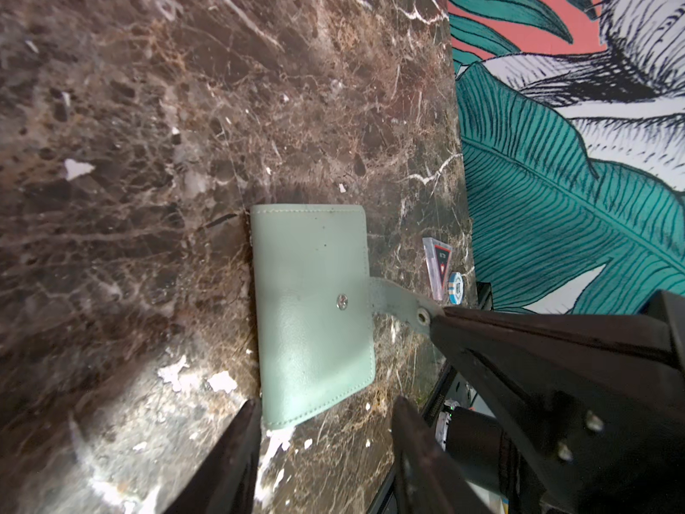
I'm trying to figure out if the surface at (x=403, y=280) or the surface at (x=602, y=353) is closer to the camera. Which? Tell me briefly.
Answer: Closer: the surface at (x=602, y=353)
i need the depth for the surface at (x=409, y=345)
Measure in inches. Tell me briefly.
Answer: Somewhere near 11.5 inches.
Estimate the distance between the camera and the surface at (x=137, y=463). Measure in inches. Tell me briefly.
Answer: The camera is 4.2 inches from the surface at (x=137, y=463).
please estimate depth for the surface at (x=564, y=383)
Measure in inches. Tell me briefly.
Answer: That's 4.3 inches.
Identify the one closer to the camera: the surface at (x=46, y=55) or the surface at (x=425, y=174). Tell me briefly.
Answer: It's the surface at (x=46, y=55).
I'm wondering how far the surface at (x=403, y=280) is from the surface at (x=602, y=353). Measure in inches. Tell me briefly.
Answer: Looks like 6.9 inches.
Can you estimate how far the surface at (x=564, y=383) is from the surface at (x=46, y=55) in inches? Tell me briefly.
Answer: Approximately 8.1 inches.
